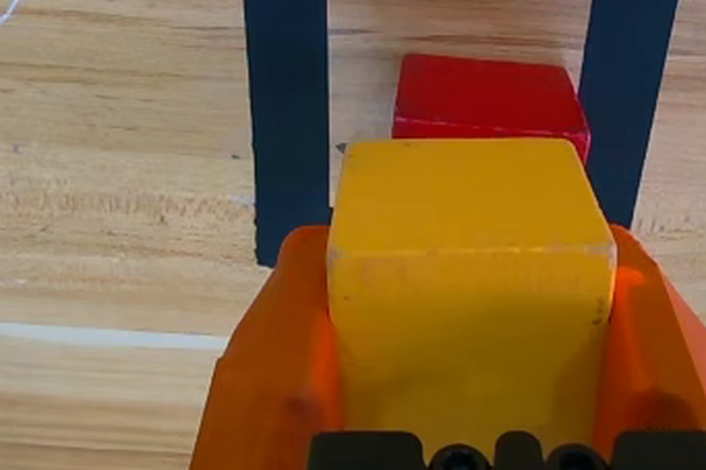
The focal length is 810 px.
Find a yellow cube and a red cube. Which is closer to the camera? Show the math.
Yellow cube: pixel (471, 259), depth: about 11.5 cm
Red cube: pixel (452, 98), depth: about 17.4 cm
Comparison: 11.5 < 17.4
Closer to the camera: yellow cube
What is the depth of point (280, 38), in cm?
19.7
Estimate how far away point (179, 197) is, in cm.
22.0
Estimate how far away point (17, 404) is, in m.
0.260
